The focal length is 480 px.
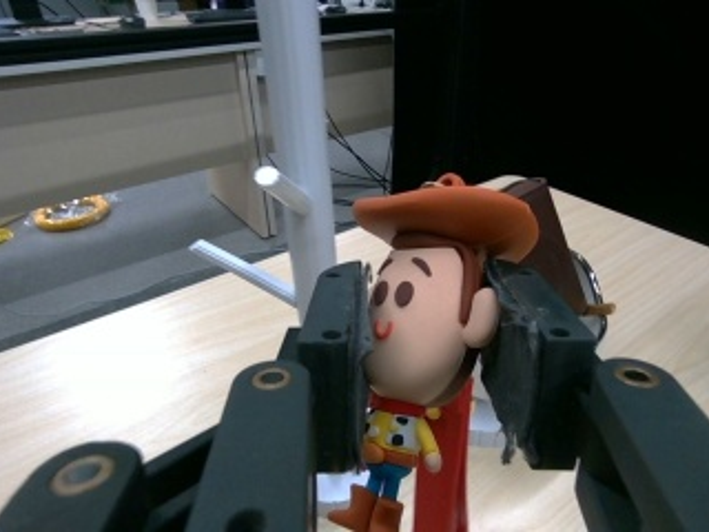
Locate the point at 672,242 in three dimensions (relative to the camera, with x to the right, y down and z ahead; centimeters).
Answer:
(35.9, -2.6, 51.8)

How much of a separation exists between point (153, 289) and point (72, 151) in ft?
1.58

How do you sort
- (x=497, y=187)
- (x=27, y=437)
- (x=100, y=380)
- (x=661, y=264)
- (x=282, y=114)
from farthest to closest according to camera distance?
(x=497, y=187)
(x=661, y=264)
(x=100, y=380)
(x=27, y=437)
(x=282, y=114)

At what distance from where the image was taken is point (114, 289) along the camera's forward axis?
1.64 metres

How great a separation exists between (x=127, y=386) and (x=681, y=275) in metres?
0.52

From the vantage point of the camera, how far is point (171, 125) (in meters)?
1.49

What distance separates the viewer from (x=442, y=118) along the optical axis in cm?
142.4

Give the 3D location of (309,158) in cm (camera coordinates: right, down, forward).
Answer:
(-1.6, -3.9, 17.7)

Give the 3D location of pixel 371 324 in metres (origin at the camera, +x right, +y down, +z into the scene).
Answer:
(0.003, 0.011, 0.092)

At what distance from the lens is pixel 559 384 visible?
0.242 ft

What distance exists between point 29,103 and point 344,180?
112.9 centimetres

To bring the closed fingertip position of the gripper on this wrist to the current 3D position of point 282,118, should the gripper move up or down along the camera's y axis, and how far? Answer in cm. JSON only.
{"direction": "up", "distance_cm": 5.9}

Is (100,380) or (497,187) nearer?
(100,380)

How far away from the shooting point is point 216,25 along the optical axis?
1.20 metres

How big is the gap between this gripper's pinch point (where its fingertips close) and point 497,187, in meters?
0.58

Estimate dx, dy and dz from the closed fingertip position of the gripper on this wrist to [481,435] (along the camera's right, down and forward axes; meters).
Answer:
(0.066, 0.102, 0.194)

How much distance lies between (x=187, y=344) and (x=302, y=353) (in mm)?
362

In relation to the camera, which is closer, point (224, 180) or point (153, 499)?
point (153, 499)

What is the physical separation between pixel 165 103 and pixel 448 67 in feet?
2.73

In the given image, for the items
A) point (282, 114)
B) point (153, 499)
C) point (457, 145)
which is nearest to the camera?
point (153, 499)

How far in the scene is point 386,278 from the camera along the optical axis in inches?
3.78

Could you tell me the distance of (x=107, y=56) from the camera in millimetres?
1057

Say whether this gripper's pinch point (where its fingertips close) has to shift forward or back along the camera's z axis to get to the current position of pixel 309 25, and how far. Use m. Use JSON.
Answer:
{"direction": "forward", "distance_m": 0.044}

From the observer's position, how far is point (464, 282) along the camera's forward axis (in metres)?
0.09

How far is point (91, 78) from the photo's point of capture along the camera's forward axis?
132.5cm

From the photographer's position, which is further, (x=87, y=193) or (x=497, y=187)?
(x=87, y=193)

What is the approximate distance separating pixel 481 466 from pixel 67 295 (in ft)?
5.43
